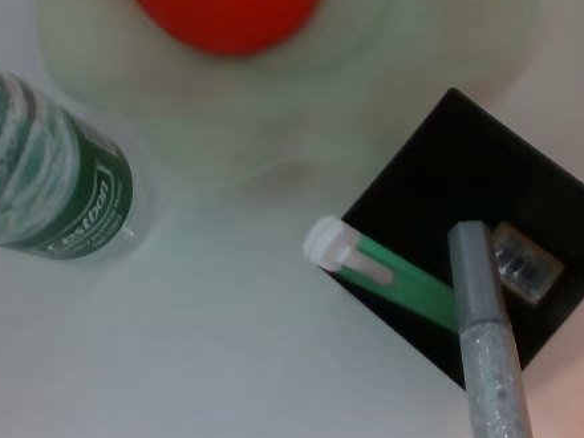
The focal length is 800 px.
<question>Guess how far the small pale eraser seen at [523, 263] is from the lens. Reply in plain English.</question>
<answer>From the lens, the small pale eraser seen at [523, 263] is about 329 millimeters away.</answer>
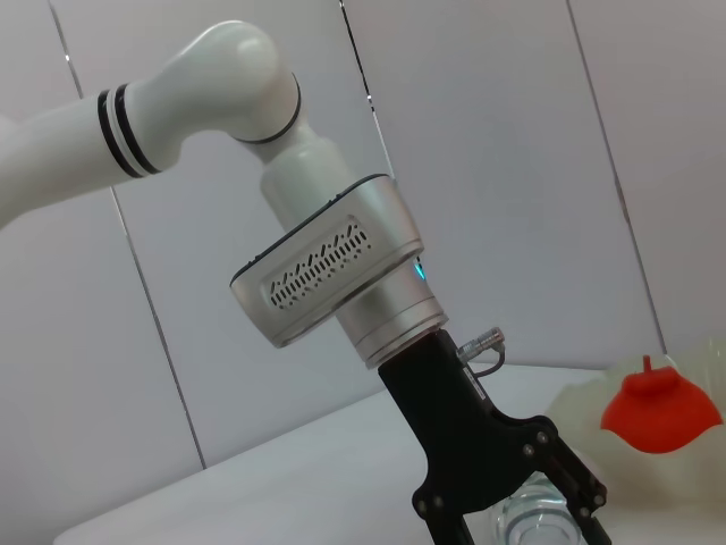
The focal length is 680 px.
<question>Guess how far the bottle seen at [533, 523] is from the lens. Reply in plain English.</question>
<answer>From the lens, the bottle seen at [533, 523] is about 434 millimeters away.</answer>
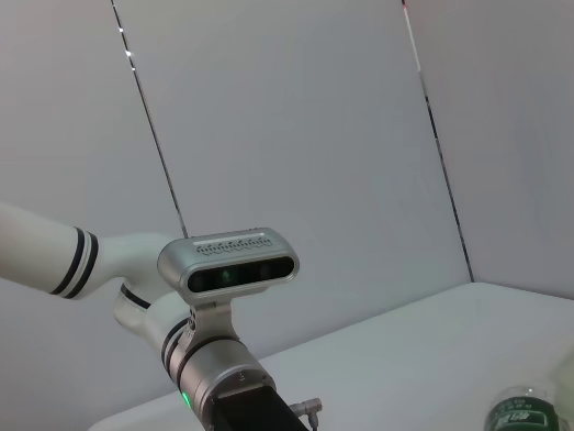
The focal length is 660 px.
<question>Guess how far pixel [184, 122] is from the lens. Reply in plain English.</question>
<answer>From the lens, pixel [184, 122] is about 910 millimeters away.</answer>
